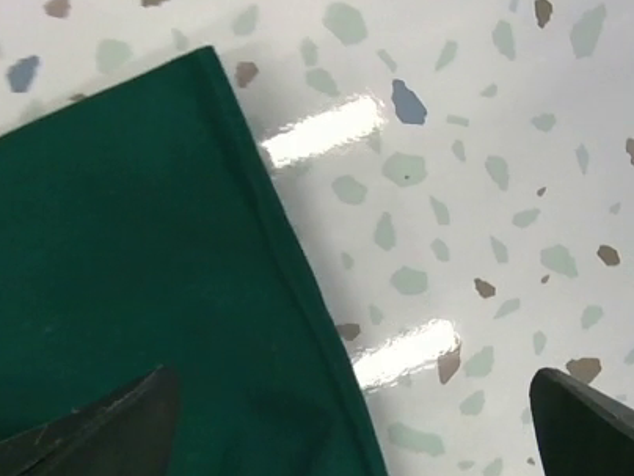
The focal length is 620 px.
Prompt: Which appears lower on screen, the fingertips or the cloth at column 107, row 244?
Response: The fingertips

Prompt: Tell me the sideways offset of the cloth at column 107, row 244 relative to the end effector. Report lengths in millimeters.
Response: Left 104 mm

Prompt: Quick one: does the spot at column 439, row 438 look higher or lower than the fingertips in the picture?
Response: Lower

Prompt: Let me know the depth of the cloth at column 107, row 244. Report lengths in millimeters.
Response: 256 mm

